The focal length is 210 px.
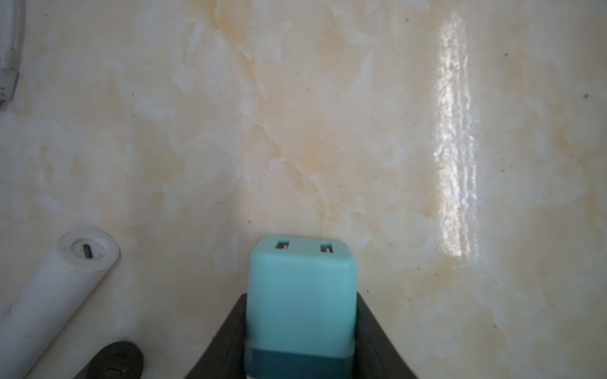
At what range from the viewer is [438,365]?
9.6 cm

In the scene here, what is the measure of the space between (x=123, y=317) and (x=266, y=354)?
0.323ft

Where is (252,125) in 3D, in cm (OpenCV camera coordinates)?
(-2.3, -2.7, 10.2)

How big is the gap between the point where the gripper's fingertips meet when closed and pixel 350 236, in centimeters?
3.6

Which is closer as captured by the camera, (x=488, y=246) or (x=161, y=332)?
(x=488, y=246)

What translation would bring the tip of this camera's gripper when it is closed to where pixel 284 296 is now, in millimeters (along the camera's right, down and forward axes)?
(-6, -16, -24)

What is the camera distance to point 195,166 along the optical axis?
10.6 cm

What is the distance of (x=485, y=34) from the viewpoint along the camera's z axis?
87 millimetres

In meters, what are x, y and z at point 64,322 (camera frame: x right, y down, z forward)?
(-0.125, 0.068, 0.112)

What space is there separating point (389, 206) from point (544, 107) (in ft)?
0.231

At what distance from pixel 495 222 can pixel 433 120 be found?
0.157ft

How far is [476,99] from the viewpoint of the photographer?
89mm

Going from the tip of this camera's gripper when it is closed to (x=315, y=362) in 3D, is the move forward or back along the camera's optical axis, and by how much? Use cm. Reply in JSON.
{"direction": "back", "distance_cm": 2.5}

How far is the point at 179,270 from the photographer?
0.110m

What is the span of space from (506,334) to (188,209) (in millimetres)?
155

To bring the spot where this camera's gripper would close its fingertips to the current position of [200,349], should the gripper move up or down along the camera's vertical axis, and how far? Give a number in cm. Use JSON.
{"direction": "down", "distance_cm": 3.0}

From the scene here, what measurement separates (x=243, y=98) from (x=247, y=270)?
0.257ft

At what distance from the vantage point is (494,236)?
90mm

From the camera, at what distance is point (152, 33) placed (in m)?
0.106

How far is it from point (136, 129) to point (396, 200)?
0.434ft

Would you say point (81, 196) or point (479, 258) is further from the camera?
point (81, 196)

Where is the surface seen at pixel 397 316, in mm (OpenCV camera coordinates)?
(44, 56, 97)

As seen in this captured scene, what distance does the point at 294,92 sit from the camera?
98 mm

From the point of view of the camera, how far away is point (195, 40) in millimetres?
103
